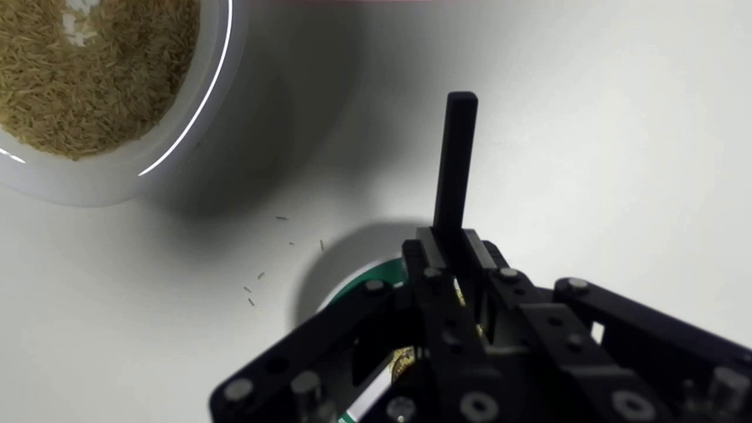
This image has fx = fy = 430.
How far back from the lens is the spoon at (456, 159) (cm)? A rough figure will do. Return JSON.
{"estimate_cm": 16}
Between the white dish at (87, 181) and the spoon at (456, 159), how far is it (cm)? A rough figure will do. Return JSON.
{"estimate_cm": 23}
